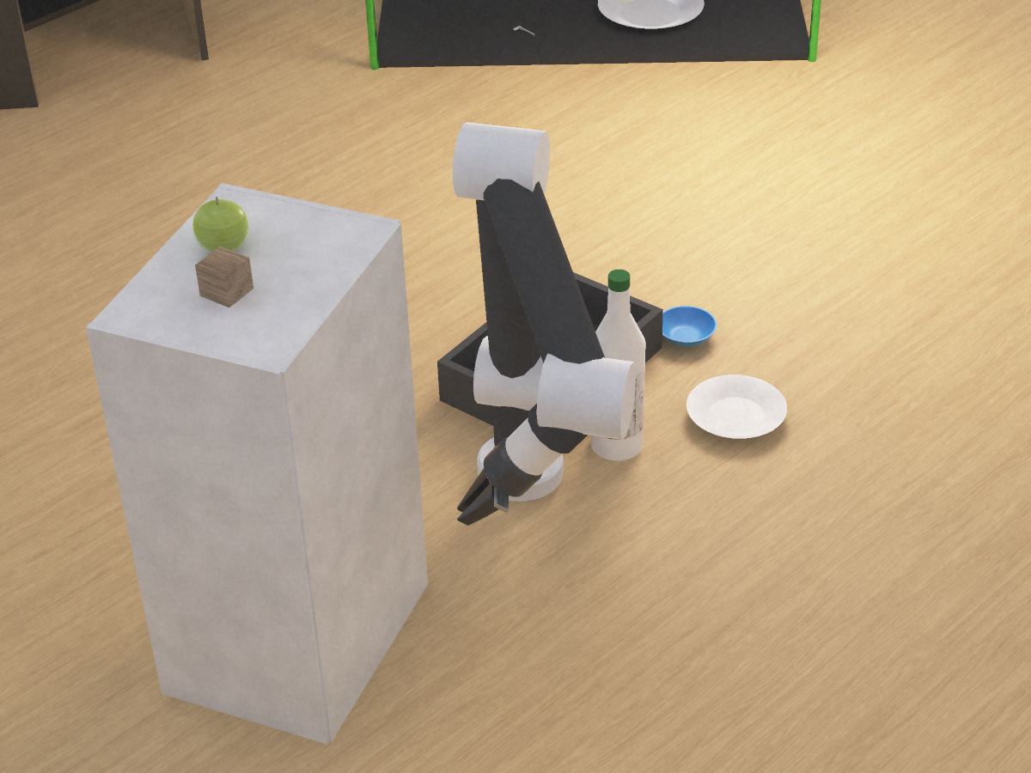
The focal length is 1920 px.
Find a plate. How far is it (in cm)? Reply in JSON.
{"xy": [736, 406], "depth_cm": 284.9}
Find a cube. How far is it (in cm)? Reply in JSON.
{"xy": [224, 276], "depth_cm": 206.7}
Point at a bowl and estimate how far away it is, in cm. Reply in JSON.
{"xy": [687, 325], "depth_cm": 300.5}
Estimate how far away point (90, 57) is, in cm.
372.8
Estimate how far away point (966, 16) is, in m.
3.77
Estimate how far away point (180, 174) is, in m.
3.39
